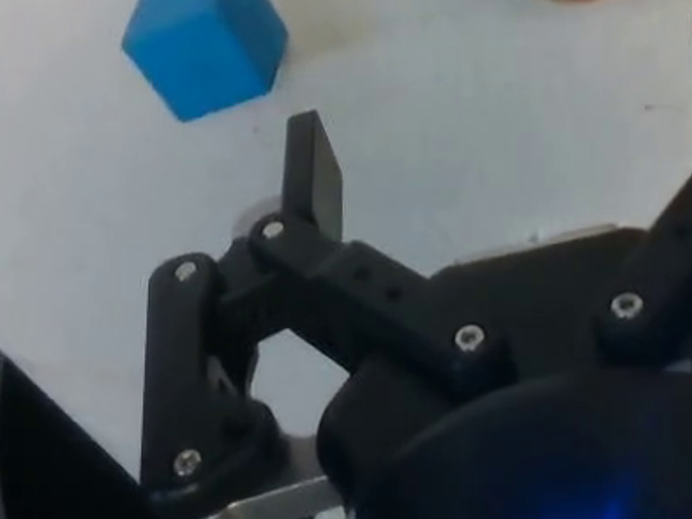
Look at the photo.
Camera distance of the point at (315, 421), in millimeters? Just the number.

754

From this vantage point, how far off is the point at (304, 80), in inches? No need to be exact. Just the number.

21

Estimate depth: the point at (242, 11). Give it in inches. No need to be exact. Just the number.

19

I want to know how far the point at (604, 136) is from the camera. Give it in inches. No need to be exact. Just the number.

21

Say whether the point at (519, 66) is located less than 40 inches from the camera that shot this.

Yes.

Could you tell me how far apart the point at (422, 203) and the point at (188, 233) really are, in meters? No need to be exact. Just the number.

0.14

